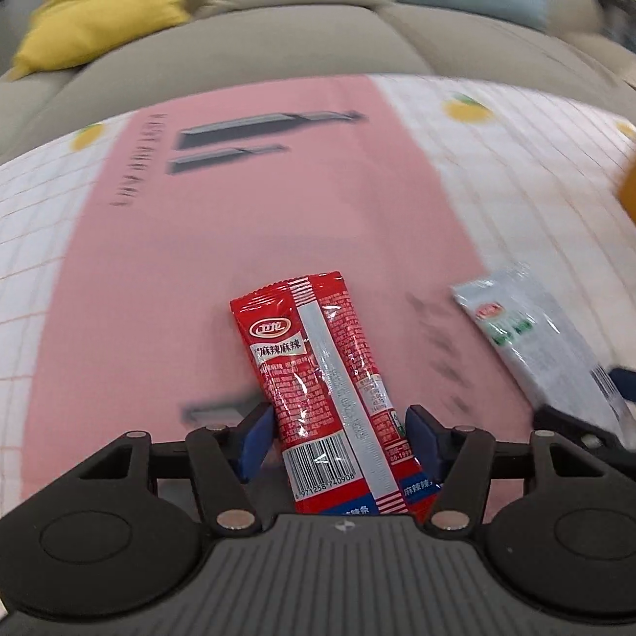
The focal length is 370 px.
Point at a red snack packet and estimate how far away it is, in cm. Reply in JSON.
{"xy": [349, 460], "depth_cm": 13.6}
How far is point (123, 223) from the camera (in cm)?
22.5
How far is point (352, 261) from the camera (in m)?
0.211
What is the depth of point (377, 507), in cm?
12.8
